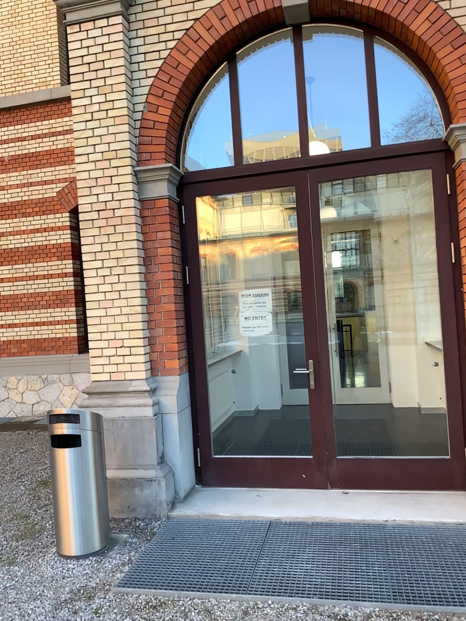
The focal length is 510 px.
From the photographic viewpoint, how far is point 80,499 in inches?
139

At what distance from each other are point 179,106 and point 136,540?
3.51 metres

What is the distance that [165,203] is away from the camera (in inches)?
179

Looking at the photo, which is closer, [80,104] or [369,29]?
[369,29]

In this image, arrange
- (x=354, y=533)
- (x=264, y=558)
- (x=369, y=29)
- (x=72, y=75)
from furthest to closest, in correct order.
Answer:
(x=72, y=75)
(x=369, y=29)
(x=354, y=533)
(x=264, y=558)

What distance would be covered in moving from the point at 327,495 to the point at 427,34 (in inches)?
147

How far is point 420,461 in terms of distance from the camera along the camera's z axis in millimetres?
4207

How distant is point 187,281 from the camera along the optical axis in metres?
4.58

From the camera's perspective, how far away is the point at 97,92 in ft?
14.5

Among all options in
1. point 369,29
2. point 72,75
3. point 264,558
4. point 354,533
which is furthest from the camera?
point 72,75

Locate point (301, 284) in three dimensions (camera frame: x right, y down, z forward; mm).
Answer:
(597, -172, 4449)

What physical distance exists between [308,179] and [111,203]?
169 cm

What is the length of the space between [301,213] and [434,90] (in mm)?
1423

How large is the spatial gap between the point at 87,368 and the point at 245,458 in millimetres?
1608

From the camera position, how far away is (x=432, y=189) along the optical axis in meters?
4.09

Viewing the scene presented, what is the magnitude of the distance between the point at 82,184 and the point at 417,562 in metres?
3.81

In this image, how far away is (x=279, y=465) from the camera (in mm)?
4469

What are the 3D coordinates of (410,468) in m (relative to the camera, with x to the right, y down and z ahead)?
(1.46, 1.35, 4.20)

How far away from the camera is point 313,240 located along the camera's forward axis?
14.5ft

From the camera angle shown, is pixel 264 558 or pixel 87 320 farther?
pixel 87 320

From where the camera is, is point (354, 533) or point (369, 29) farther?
point (369, 29)

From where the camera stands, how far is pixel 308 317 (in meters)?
4.40

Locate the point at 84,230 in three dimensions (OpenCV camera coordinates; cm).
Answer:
(-128, -64, 447)
